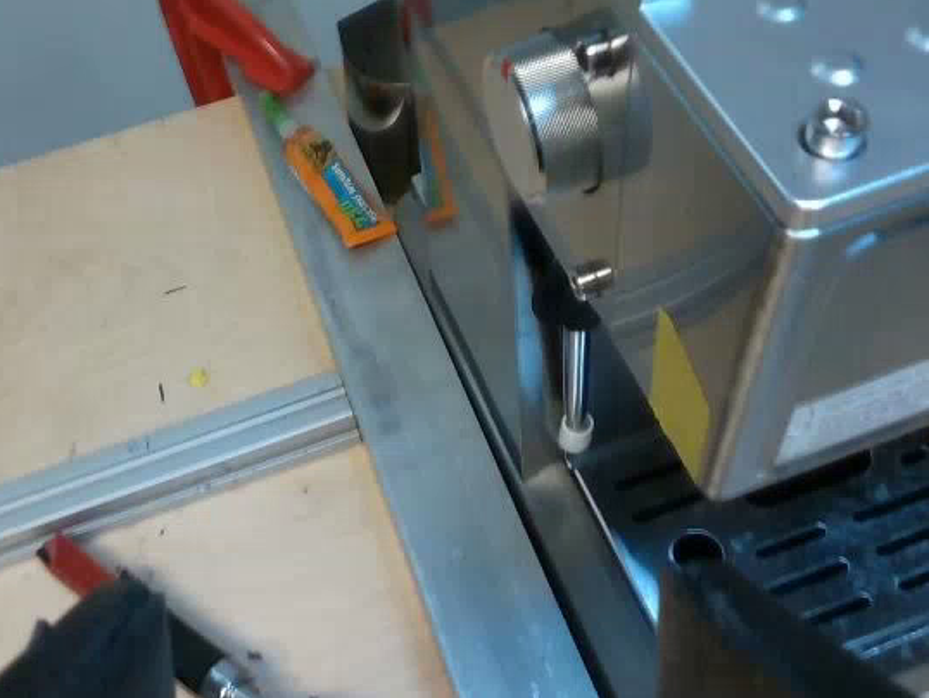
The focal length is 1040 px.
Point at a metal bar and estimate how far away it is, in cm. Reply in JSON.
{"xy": [147, 474], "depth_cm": 51.1}
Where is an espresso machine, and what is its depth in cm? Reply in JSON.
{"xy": [662, 215], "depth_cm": 21.7}
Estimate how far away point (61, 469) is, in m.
0.52
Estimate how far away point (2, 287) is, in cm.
62.9
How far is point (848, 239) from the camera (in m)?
0.17
